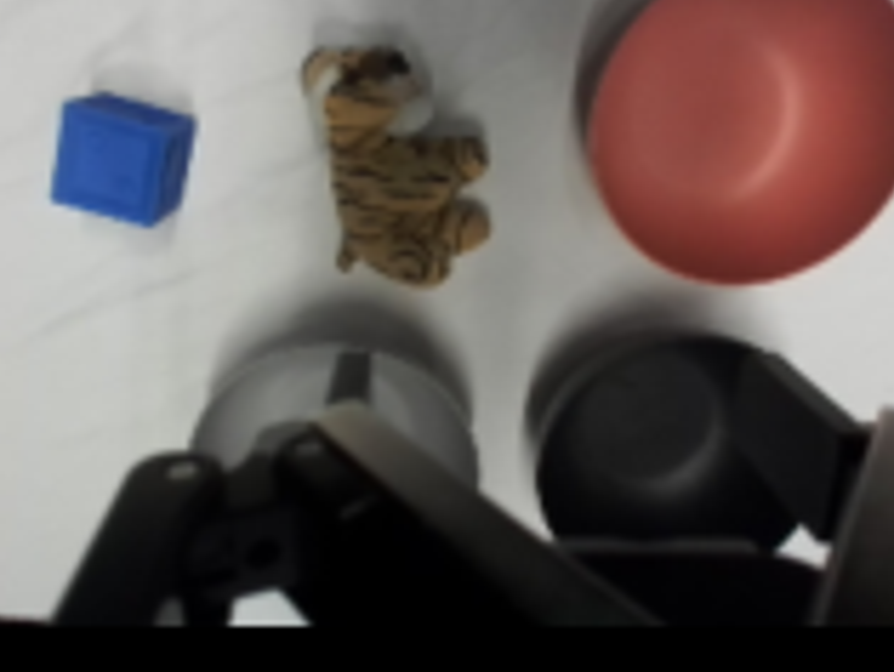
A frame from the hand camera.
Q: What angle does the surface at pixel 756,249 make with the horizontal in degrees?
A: 53
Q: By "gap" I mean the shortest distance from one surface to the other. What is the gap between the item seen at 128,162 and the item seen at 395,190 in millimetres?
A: 71
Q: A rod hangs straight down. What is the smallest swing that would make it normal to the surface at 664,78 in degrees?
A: 9
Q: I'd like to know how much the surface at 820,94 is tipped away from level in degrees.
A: 46
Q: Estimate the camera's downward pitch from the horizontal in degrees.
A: 68
